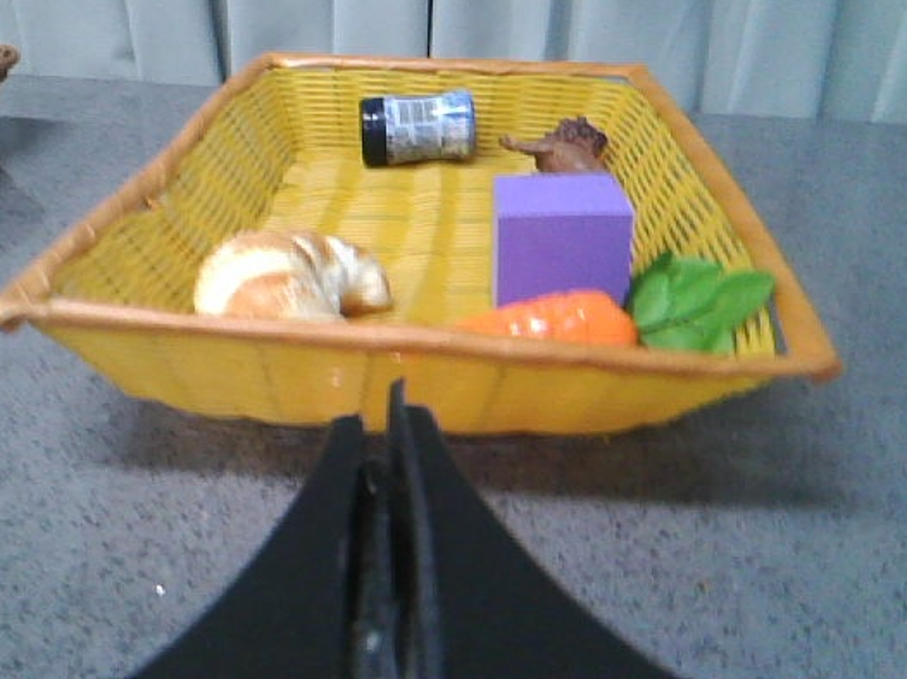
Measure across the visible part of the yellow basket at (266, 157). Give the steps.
Real size ≈ 29.2 cm
Edge pixels: (66, 233), (782, 256)
Size in the image = √((782 − 66)² + (256 − 233)²) = 716 px
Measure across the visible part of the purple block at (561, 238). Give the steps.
Real size ≈ 5.9 cm
Edge pixels: (495, 238), (631, 238)
Size in the image = 631 − 495 = 136 px
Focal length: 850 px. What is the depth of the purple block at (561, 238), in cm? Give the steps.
Distance from the camera = focal length × real size ÷ size in the image = 850 × 5.9 ÷ 136 = 36.9 cm
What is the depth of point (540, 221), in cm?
37.6
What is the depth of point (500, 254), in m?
0.39
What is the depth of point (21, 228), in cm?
53.3
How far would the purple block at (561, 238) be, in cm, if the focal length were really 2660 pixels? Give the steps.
Distance from the camera = focal length × real size ÷ size in the image = 2660 × 5.9 ÷ 136 = 115.4 cm
